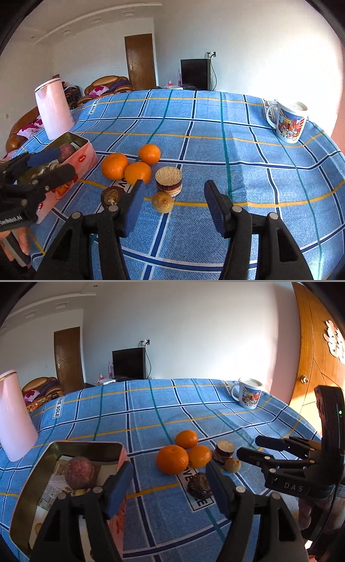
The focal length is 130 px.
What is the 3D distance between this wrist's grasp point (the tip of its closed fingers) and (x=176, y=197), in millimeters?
48

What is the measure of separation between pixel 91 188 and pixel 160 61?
13.348 feet

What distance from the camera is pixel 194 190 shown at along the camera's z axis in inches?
6.84

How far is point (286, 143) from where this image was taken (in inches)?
9.42

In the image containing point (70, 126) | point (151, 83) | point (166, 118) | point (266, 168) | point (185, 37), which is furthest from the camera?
point (151, 83)

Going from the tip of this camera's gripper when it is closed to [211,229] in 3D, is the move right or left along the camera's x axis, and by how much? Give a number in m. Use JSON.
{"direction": "right", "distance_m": 0.040}

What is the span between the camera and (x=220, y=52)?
1181mm

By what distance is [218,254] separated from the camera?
97 millimetres

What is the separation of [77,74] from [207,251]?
4.677 meters

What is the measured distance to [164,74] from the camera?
3.297 metres

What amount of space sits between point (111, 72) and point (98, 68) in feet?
1.582

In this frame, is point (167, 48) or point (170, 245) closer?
point (170, 245)

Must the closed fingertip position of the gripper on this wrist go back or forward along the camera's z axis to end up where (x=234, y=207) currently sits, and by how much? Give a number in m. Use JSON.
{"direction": "back", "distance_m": 0.056}

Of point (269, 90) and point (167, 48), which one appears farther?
point (167, 48)

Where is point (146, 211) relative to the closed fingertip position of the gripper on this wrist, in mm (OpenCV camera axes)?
(-36, 43, 23)

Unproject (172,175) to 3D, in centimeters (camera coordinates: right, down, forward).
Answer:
(-0.2, 3.3, 16.2)

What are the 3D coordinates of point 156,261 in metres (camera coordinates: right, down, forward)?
(-0.018, 0.116, 0.099)

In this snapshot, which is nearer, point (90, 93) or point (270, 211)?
point (270, 211)

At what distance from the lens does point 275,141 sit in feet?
0.826

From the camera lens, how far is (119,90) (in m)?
2.862

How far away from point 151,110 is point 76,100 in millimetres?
3904

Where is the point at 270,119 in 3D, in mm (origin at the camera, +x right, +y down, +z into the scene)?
(282, -86, 304)

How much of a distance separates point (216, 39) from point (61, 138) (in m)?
1.748

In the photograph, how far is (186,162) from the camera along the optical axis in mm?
220

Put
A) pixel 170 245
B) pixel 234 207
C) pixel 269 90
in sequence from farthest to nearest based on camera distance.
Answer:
pixel 269 90 > pixel 170 245 > pixel 234 207

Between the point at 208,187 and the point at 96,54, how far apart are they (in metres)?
4.550

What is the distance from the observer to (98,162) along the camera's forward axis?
0.766ft
